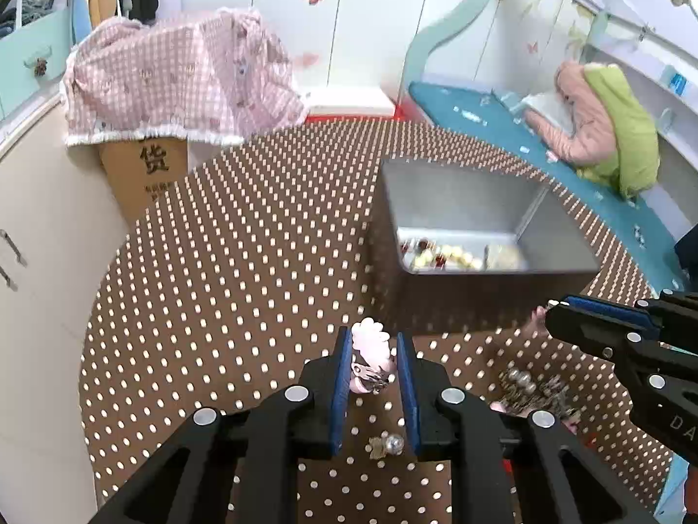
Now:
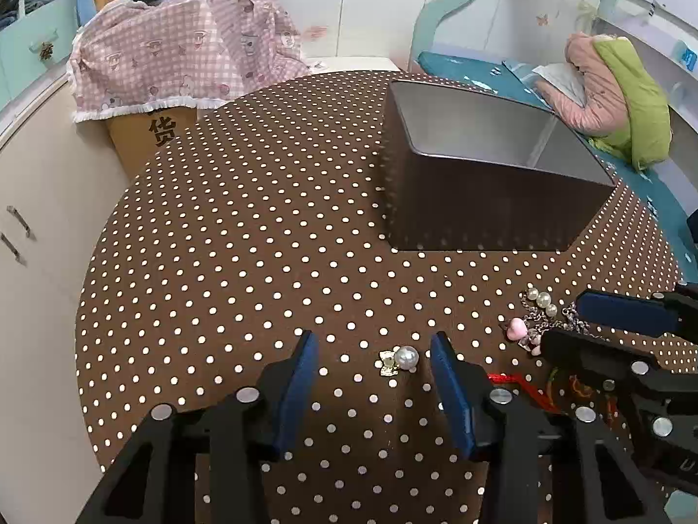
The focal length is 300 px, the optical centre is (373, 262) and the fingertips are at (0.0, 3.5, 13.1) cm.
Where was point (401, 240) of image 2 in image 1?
[389, 326]
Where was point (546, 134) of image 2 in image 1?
[536, 204]
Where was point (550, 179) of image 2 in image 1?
[537, 277]
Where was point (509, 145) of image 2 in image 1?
[498, 214]
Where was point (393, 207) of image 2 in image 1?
[381, 292]
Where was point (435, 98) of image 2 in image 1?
[425, 181]
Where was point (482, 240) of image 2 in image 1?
[468, 321]
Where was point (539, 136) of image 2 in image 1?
[529, 206]
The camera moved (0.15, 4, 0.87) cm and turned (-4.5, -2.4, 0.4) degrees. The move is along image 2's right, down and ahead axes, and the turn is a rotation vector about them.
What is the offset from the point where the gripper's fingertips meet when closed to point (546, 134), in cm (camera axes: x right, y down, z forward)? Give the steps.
In image 1: (536, 204)
Lens distortion: too large to triangulate
Estimated depth ≈ 20.7 cm
Right of the camera ≈ 14.7 cm
Down from the camera ≈ -10.8 cm
From the fingertips = (right, down, depth) − fingertips = (14.7, -10.8, 20.7) − (0.0, 3.5, 13.1) = (14.7, -14.3, 7.6) cm
Would the fingertips close on that exact spot? no
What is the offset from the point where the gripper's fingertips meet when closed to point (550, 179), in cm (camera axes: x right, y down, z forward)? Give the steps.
In image 1: (537, 277)
Lens distortion: too large to triangulate
Estimated depth ≈ 13.6 cm
Right of the camera ≈ 9.5 cm
Down from the camera ≈ -4.4 cm
From the fingertips = (right, down, depth) − fingertips = (9.5, -4.4, 13.6) − (0.0, 3.5, 13.1) = (9.5, -7.9, 0.5) cm
Would the fingertips close on that exact spot? no
